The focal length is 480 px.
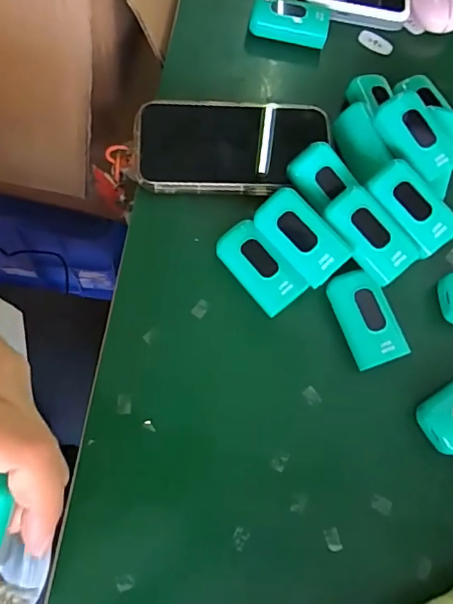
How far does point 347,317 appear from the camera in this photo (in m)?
0.329

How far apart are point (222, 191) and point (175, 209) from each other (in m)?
0.037

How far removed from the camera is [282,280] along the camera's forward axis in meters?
0.321

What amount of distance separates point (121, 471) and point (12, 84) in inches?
12.54

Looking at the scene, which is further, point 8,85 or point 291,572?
point 8,85

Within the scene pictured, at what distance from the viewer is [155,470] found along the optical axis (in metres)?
0.306

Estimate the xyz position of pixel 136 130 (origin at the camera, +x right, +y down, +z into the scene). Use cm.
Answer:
(-6.8, -12.9, 35.2)

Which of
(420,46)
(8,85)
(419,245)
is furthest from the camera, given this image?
(420,46)

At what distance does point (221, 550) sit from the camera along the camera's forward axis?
0.980 feet

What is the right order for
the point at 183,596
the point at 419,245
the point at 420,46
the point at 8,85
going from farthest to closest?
the point at 420,46 > the point at 8,85 > the point at 419,245 > the point at 183,596

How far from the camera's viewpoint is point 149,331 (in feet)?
1.072

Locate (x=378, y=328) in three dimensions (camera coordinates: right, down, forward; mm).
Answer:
(102, 17, 321)

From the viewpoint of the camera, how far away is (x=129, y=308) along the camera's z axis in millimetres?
328

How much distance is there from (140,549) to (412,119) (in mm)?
334

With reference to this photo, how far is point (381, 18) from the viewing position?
1.343ft

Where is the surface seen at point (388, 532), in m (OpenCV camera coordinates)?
(0.102, 0.143, 0.306)

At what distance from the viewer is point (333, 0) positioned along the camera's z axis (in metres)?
0.401

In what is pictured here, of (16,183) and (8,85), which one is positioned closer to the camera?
(8,85)

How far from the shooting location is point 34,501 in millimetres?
177

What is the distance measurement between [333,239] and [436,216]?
0.075 metres

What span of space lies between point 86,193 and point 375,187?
0.272 meters

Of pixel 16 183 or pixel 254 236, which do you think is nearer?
pixel 254 236

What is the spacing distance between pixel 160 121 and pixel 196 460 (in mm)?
248
